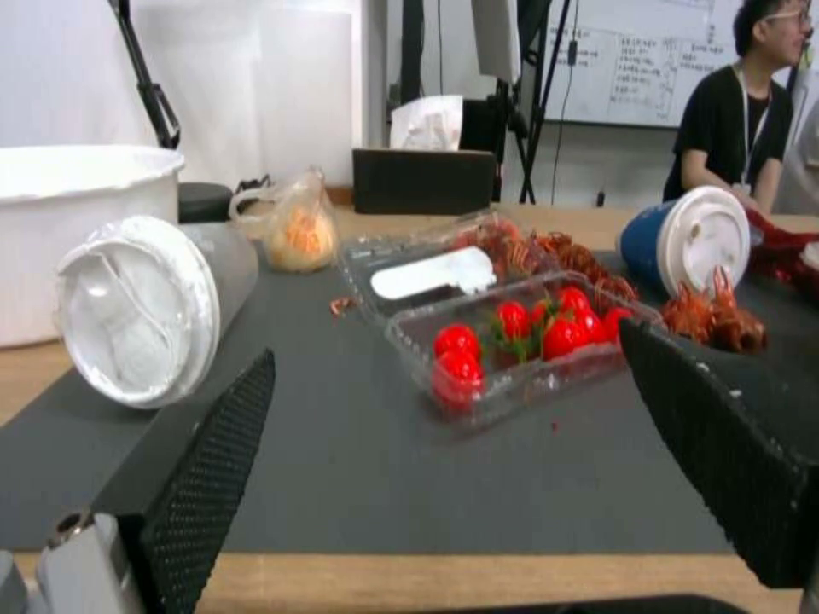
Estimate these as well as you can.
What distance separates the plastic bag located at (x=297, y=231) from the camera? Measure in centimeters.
44.4 cm.
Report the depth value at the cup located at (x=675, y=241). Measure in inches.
15.5 in.
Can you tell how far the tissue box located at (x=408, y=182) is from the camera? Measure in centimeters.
67.4 cm.
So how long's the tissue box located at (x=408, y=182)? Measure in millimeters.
226 mm.
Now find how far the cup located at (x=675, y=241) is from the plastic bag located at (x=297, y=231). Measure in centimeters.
37.7 cm.
